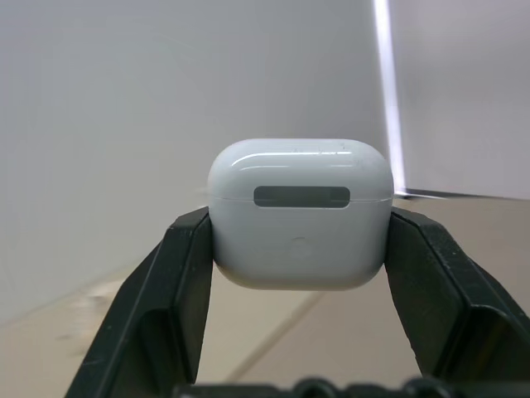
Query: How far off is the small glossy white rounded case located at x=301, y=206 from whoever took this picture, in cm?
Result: About 8.4 centimeters
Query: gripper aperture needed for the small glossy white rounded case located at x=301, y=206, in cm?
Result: About 4.7 centimeters
